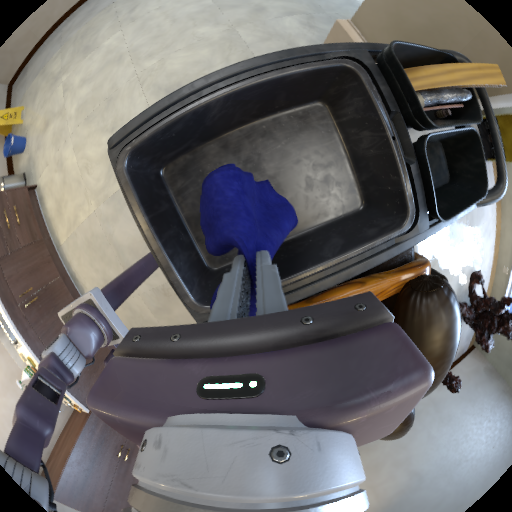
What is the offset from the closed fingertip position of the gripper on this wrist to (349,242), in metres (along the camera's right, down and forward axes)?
(0.224, -0.040, 0.251)

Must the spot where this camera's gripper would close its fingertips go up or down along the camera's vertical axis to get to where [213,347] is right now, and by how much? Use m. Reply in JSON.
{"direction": "down", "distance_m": 0.023}

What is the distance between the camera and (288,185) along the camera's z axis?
19.89 inches

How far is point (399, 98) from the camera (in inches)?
10.32

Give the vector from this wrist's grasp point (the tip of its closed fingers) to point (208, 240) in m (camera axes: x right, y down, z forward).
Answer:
(-0.045, -0.024, 0.010)

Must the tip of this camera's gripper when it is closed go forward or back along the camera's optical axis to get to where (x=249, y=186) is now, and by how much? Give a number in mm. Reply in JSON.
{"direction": "forward", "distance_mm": 35}

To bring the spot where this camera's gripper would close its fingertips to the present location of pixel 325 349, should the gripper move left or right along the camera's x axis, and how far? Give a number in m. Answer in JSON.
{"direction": "right", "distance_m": 0.022}

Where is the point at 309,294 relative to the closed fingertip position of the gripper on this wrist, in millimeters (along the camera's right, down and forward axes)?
(128, 82, 264)

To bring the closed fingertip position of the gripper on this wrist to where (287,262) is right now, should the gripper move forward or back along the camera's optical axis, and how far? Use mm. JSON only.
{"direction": "forward", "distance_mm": 291}

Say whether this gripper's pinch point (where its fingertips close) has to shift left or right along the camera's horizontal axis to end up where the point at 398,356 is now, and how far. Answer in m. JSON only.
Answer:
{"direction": "right", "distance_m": 0.041}

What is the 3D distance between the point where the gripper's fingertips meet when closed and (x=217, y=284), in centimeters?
35.9

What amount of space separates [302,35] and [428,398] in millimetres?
5185

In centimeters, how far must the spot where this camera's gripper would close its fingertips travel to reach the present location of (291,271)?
27.3

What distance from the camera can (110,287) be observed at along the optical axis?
22.21 inches

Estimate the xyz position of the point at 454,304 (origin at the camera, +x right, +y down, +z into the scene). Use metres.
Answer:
(0.828, 0.202, 0.515)

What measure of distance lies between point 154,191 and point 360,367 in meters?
0.524

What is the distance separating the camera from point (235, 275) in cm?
13.9

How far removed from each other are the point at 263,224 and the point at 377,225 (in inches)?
14.44

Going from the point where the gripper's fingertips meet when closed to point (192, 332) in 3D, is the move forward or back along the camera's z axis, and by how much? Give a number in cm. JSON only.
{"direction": "back", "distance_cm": 11.5}

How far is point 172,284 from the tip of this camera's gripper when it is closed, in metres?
0.327
